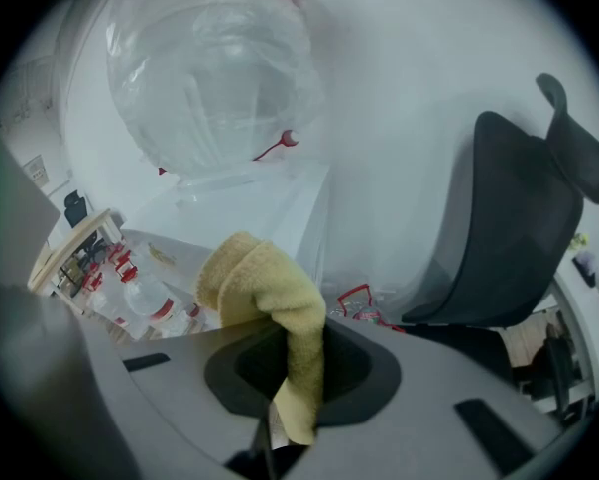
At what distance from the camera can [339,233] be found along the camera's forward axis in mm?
379

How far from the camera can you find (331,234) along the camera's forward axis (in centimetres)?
38.6

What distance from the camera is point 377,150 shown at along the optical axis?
0.24m

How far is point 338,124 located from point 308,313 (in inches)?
12.15

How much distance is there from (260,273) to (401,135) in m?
0.33

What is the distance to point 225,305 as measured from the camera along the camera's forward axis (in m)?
0.08

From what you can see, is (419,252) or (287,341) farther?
(419,252)

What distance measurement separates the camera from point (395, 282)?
0.43m

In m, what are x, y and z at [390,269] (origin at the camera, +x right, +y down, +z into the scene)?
(0.276, 0.089, 0.410)

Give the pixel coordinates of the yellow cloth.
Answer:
[270,288]

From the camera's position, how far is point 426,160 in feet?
0.74

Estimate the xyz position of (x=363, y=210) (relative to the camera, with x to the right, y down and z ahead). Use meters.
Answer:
(0.147, -0.068, 0.327)

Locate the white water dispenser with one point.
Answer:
[249, 214]

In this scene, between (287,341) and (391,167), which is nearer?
(287,341)

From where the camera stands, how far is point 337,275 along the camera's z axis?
47.9 cm

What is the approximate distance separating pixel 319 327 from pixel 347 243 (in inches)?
13.18

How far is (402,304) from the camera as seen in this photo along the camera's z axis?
48.7 centimetres

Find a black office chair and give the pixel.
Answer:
(522,229)

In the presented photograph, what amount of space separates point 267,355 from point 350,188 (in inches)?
12.53

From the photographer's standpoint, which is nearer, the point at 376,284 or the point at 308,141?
the point at 308,141
